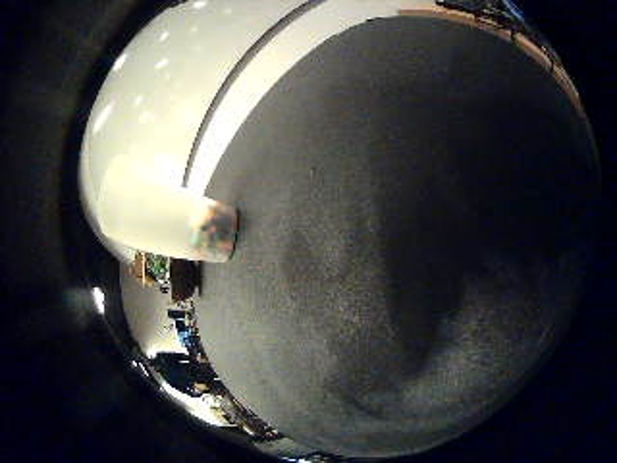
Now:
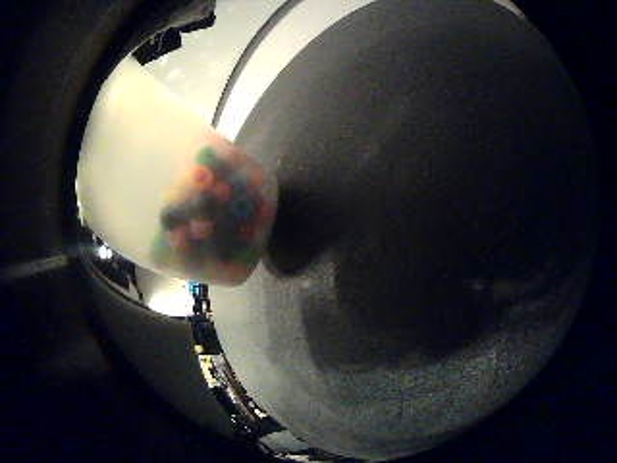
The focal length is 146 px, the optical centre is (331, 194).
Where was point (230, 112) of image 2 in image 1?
[198, 169]
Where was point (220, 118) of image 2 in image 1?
[190, 175]
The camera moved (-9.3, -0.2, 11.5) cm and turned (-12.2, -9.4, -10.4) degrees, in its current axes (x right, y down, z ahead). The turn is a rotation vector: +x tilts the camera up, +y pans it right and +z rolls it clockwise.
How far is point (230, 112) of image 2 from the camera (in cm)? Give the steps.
Same point in image 1: (198, 169)
Lens distortion: too large to triangulate
Estimated depth ≈ 54.8 cm
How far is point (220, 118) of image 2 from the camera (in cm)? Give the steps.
Same point in image 1: (190, 175)
Lens distortion: too large to triangulate
Estimated depth ≈ 56.1 cm
